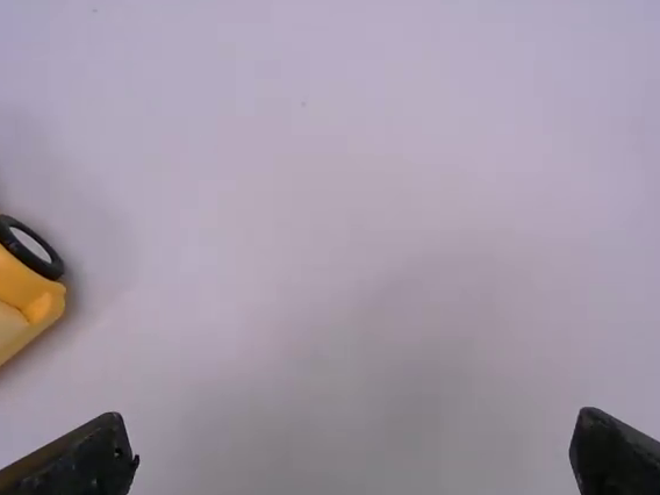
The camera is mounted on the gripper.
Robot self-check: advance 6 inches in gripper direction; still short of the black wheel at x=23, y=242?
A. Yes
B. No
B
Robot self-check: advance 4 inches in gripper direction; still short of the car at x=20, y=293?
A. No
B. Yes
A
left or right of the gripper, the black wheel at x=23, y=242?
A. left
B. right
A
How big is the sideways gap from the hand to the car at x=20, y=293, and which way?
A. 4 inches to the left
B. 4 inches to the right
A
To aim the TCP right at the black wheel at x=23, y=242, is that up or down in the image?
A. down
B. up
B
